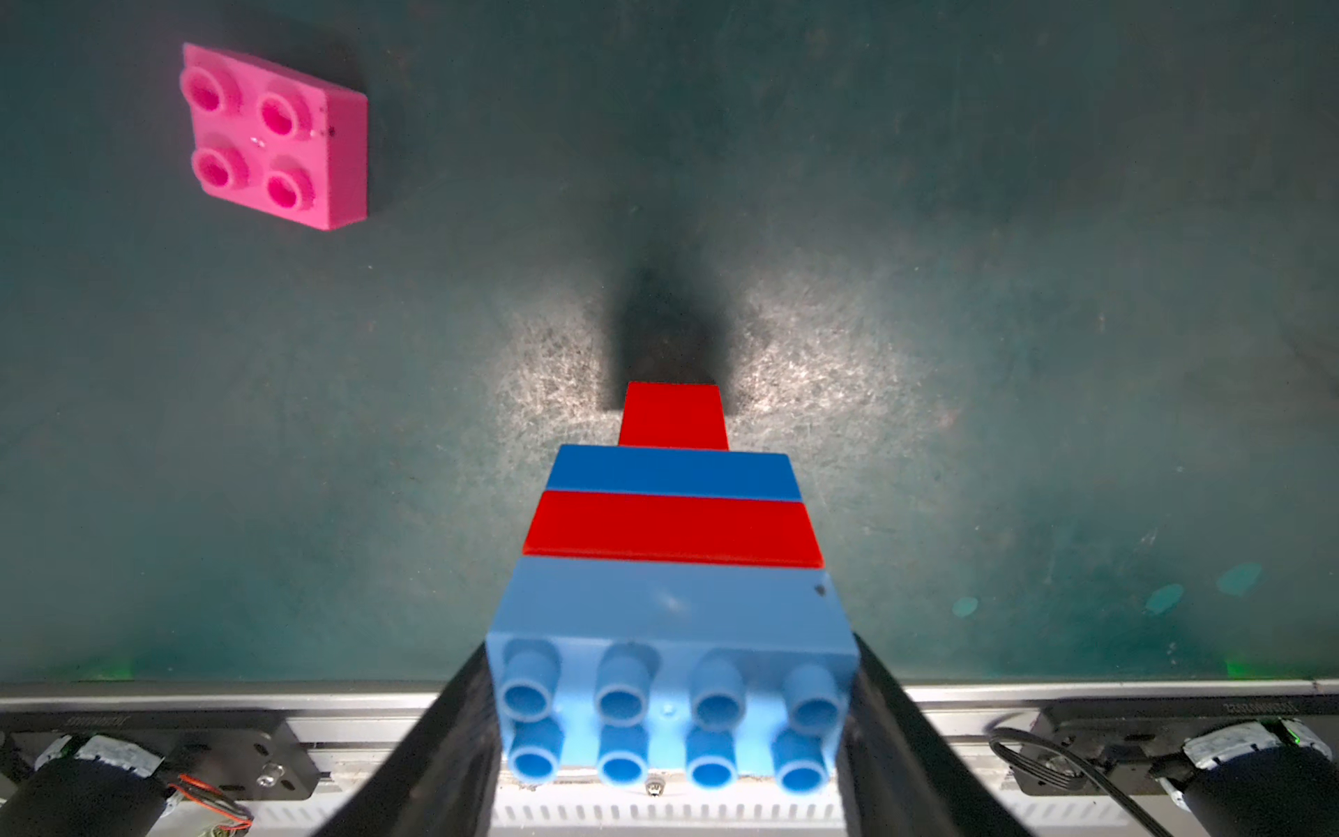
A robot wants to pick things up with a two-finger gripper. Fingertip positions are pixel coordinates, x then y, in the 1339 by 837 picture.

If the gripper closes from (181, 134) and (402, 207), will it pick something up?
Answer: Yes

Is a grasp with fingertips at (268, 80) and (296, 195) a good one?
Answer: No

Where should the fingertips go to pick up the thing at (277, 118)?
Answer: [[183, 105], [398, 176]]

